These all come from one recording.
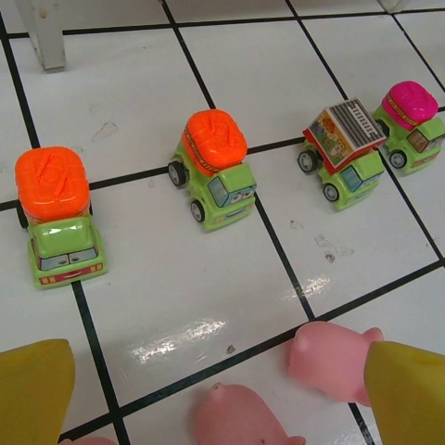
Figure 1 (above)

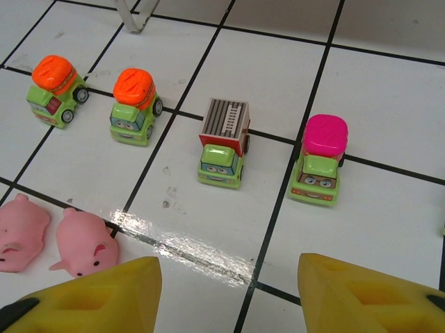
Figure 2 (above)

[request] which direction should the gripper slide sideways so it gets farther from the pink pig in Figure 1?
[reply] left
